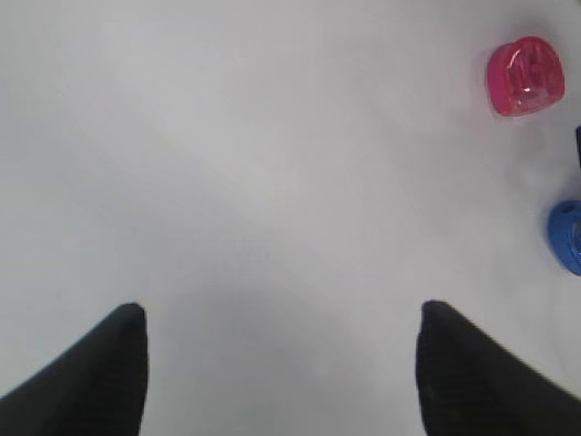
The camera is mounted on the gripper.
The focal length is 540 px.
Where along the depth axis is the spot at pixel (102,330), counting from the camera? Roughly 10.2 cm from the viewpoint.
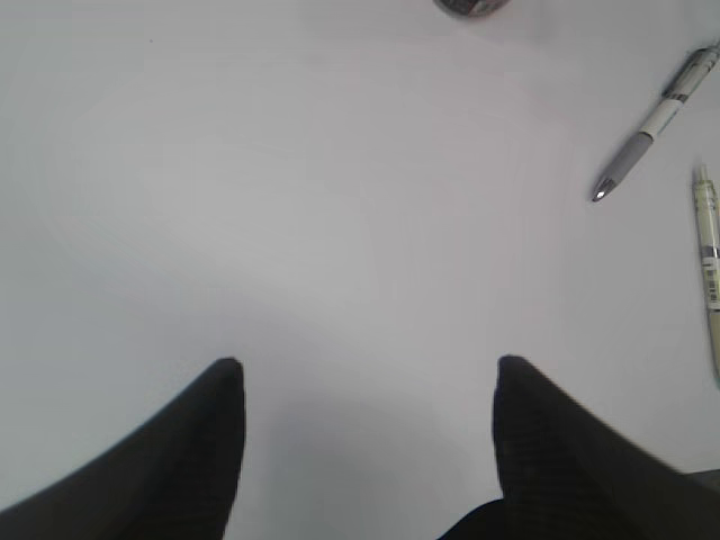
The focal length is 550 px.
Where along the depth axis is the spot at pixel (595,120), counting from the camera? Roughly 34.5 cm from the viewpoint.
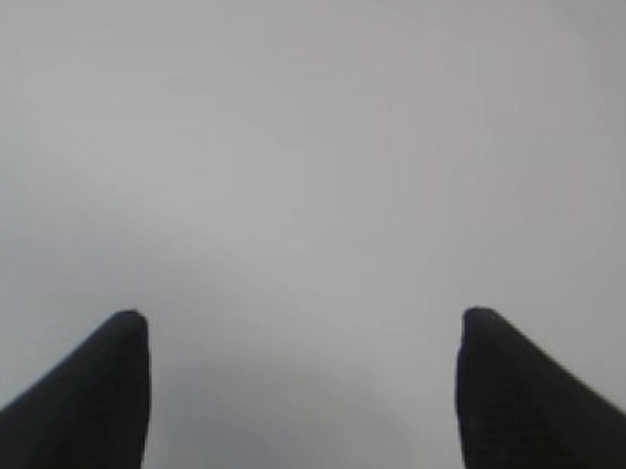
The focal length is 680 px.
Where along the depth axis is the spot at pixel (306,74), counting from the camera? Roughly 31.1 cm from the viewpoint.
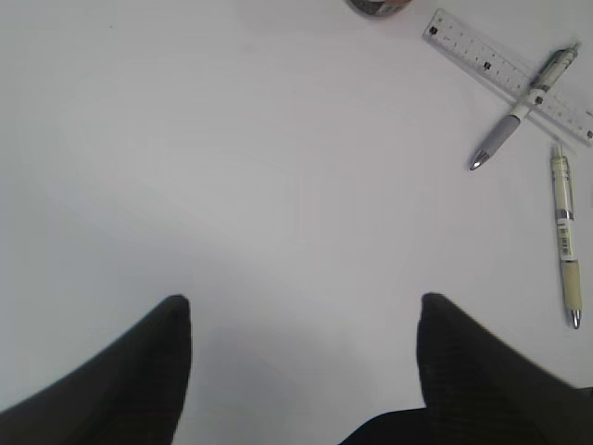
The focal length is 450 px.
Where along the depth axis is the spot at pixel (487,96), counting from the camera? Roughly 35.2 cm from the viewpoint.
